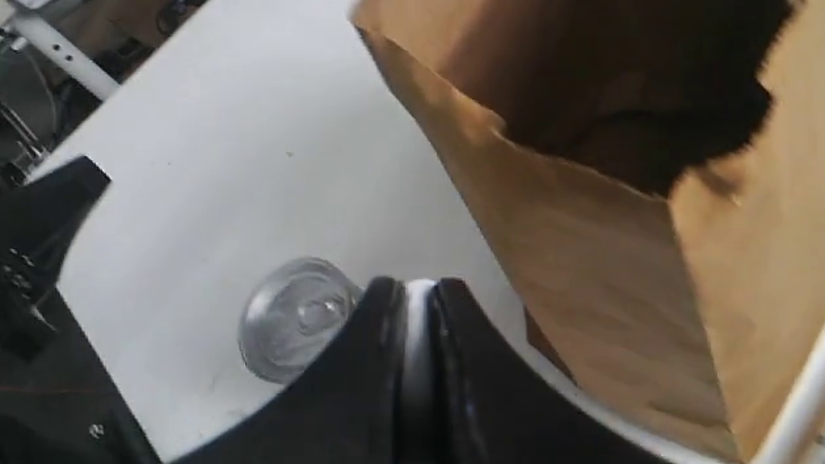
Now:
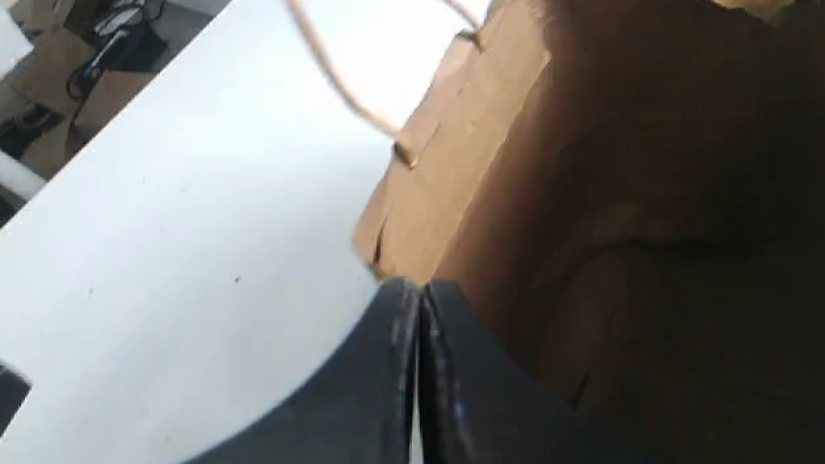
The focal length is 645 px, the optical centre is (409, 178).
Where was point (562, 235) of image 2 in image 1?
[568, 93]
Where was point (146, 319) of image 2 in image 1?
[210, 179]
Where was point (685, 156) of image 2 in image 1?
[683, 14]
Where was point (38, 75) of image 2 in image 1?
[131, 9]
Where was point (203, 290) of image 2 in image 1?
[259, 156]
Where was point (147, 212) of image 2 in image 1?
[215, 95]
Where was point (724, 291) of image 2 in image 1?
[718, 150]
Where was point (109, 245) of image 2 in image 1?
[182, 121]
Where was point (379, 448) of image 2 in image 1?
on the gripper
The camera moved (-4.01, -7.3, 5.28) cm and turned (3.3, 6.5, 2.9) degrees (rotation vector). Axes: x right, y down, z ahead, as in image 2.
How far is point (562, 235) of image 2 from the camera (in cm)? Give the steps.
Match in image 1: (568, 93)
Lens distortion: small
Corrected for the turn = (568, 93) rotated by (-3.3, -6.5, -2.9) degrees = (488, 126)
Disparity in y = 126 - 235 = -109 px
Pixels from centre = 126 - 178 = -52 px
Depth = (focal length * move down - pixels from centre * move ahead) / disparity = (645 * (-7.3) - (-52) * 5.28) / (-109) = (-4708.5 - (-274.56)) / (-109) = -4433.94 / (-109) = 40.7 cm
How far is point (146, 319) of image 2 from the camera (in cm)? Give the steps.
Match in image 1: (210, 179)
Lens distortion: small
Corrected for the turn = (210, 179) rotated by (-3.3, -6.5, -2.9) degrees = (127, 230)
Disparity in y = 230 - 319 = -89 px
Pixels from centre = 230 - 178 = 52 px
Depth = (focal length * move down - pixels from centre * move ahead) / disparity = (645 * (-7.3) - 52 * 5.28) / (-89) = (-4708.5 - 274.56) / (-89) = -4983.06 / (-89) = 56.0 cm
